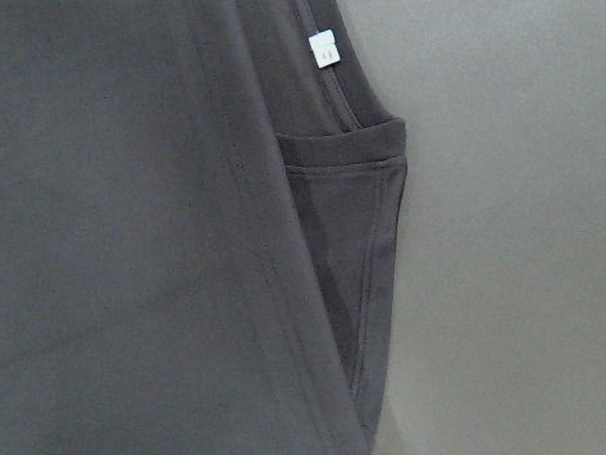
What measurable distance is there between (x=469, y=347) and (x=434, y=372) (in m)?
0.020

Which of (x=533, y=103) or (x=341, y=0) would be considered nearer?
(x=533, y=103)

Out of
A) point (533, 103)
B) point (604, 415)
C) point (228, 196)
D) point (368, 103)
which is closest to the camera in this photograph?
point (604, 415)

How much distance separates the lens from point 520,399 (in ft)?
0.884

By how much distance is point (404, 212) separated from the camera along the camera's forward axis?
0.296 meters

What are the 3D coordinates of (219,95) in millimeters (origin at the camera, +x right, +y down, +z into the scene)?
(-46, -73, 331)

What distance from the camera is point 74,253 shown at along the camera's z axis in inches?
13.90

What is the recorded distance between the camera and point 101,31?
0.361 metres

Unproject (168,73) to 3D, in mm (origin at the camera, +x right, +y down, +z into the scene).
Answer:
(-77, -88, 343)

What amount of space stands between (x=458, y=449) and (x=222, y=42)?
9.65 inches

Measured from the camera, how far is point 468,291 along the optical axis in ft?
0.924

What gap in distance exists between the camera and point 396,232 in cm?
29.5

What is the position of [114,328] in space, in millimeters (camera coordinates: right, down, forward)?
(-106, 57, 339)

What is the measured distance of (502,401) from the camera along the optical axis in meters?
0.272

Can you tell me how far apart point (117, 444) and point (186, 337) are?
7.1cm

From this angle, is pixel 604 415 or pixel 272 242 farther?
pixel 272 242

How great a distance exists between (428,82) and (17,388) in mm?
291

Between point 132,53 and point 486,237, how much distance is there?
0.748 ft

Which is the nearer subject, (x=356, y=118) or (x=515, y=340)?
(x=515, y=340)

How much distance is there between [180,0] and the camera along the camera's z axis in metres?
0.345

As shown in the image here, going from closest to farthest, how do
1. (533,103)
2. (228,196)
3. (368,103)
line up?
(533,103) < (368,103) < (228,196)

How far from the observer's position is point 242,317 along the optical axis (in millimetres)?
315

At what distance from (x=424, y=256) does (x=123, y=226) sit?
0.564 ft
